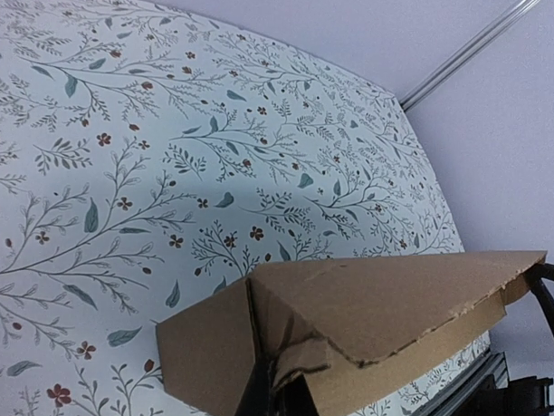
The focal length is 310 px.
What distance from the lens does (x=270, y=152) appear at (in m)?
0.41

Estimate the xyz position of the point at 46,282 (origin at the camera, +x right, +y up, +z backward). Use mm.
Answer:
(-192, -62, -203)

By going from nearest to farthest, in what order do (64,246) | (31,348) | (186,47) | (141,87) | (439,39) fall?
(31,348), (64,246), (141,87), (186,47), (439,39)

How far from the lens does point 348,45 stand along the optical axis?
2.063 ft

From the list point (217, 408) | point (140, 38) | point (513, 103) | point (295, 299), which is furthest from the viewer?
point (513, 103)

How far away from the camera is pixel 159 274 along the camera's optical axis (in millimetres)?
264

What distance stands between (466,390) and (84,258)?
61.3 cm

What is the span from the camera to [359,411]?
0.30 meters

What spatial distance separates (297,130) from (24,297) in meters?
0.41

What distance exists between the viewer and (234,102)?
42.0 cm

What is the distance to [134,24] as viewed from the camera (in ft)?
1.27

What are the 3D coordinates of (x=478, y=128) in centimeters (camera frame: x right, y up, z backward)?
(51.4, 20.3, -65.7)

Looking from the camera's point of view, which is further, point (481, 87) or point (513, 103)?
point (481, 87)

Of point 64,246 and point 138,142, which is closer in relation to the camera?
point 64,246

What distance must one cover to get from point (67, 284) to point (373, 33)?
2.358ft

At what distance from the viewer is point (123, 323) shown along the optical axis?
22.7cm

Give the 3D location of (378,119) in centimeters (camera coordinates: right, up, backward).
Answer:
(23.1, 20.1, -65.7)

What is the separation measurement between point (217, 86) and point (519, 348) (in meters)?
0.84

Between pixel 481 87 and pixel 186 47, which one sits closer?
pixel 186 47

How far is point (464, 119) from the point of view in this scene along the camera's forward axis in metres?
0.69

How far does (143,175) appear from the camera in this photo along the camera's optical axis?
0.30 metres

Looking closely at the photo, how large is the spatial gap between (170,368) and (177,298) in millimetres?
76
